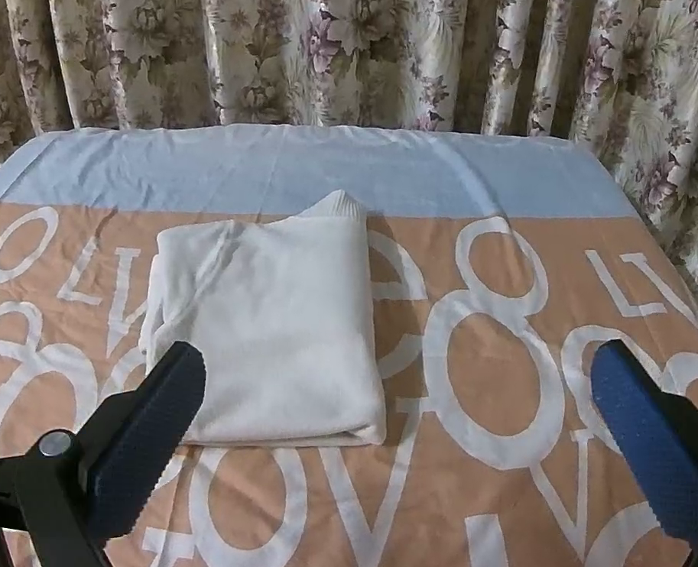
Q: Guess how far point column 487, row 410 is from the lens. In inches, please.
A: 14.5 in.
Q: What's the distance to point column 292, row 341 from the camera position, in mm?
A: 380 mm.
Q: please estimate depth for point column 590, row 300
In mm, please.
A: 454 mm.
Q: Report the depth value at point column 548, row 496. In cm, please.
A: 30.4 cm.
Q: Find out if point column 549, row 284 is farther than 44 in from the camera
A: No.
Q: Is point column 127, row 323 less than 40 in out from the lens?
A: Yes.
